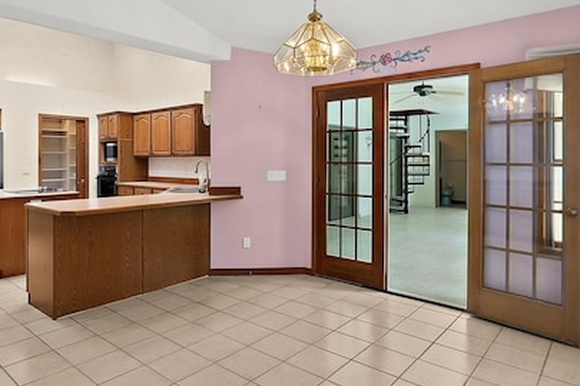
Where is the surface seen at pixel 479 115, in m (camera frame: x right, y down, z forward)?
(1.56, -0.66, 3.51)

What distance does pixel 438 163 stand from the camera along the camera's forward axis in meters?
11.8

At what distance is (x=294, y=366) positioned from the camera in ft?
8.88

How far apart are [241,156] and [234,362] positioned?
2.43 meters

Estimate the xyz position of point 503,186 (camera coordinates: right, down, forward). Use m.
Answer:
(1.72, -0.07, 3.48)

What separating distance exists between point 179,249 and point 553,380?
327 centimetres

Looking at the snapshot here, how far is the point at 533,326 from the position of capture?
10.9 feet

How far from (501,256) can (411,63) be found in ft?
6.20

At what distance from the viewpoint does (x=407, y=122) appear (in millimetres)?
10729

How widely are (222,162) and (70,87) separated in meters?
4.75

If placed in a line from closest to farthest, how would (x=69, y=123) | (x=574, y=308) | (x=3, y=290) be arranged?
(x=574, y=308)
(x=3, y=290)
(x=69, y=123)

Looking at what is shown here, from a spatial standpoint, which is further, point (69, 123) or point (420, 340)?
point (69, 123)

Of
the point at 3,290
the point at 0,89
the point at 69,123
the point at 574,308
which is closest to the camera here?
the point at 574,308

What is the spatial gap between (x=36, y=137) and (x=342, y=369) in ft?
21.9

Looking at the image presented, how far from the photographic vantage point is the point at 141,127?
23.3 feet

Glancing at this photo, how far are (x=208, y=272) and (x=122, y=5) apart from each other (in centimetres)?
291

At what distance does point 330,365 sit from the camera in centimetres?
275

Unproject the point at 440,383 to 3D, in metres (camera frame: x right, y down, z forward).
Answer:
(0.87, 1.12, 2.58)

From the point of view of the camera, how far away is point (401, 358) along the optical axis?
2888 millimetres

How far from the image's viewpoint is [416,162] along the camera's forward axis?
1103 centimetres

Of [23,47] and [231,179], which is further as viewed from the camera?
[23,47]

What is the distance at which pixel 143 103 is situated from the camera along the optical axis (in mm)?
7464

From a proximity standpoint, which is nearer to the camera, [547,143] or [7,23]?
[547,143]
